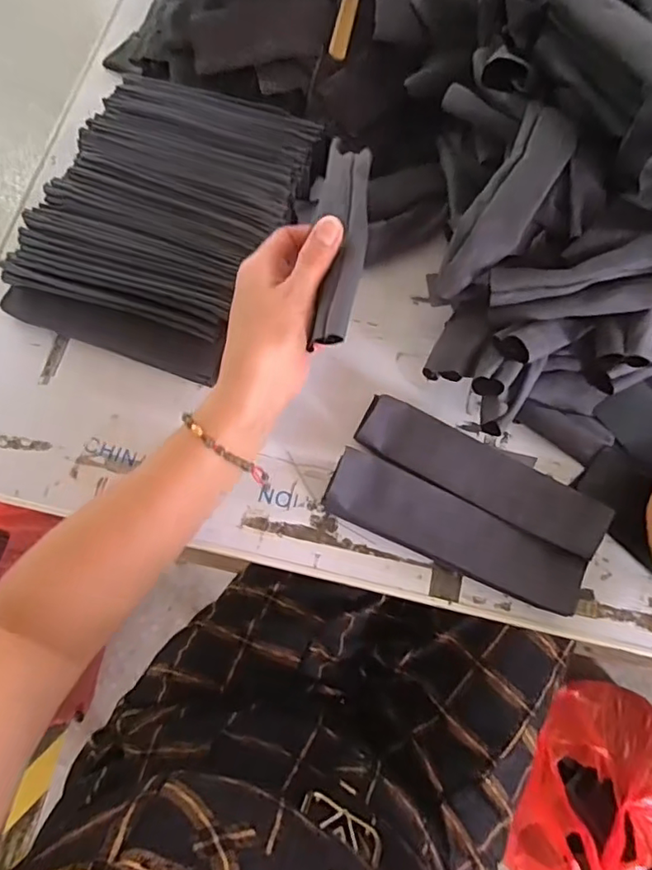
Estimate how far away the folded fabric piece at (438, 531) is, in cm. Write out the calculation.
Opposite edges: (332, 476), (580, 590)
Real size ~ 19.8 cm
Size in pixels = sqrt((580 - 332)**2 + (590 - 476)**2) = 273 px
Focal length ~ 570 px
Distance from the camera = focal length * real size / size in pixels = 570 * 19.8 / 273 = 41.3 cm
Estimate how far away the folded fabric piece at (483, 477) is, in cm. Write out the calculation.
Opposite edges: (364, 414), (603, 537)
Real size ~ 20.0 cm
Size in pixels = sqrt((603 - 364)**2 + (537 - 414)**2) = 269 px
Distance from the camera = focal length * real size / size in pixels = 570 * 20.0 / 269 = 42.4 cm
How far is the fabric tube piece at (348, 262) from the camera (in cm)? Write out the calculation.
Opposite edges: (336, 138), (325, 346)
Real size ~ 14.1 cm
Size in pixels = sqrt((336 - 325)**2 + (346 - 138)**2) = 208 px
Distance from the camera = focal length * real size / size in pixels = 570 * 14.1 / 208 = 38.6 cm
